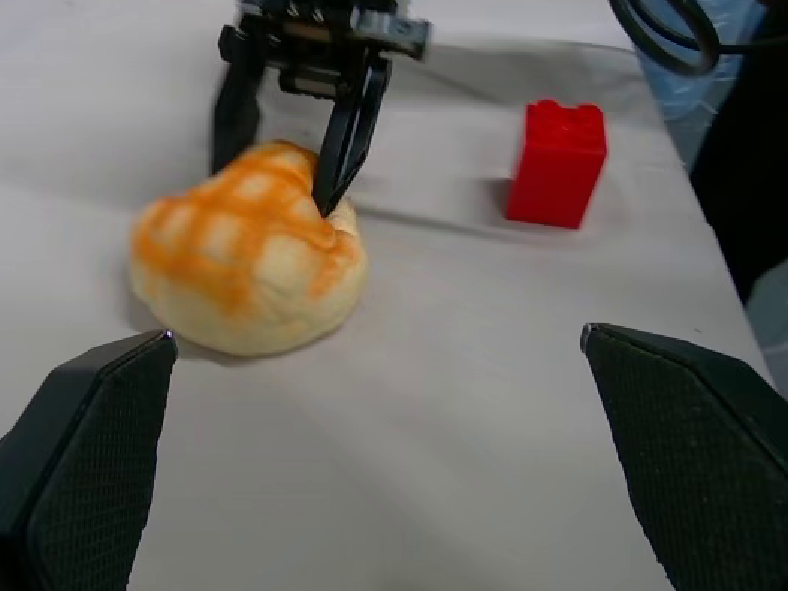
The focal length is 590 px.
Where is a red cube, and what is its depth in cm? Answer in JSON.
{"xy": [565, 144], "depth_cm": 21.2}
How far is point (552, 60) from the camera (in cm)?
31.9
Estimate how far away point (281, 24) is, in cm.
21.2
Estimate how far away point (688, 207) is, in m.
0.235
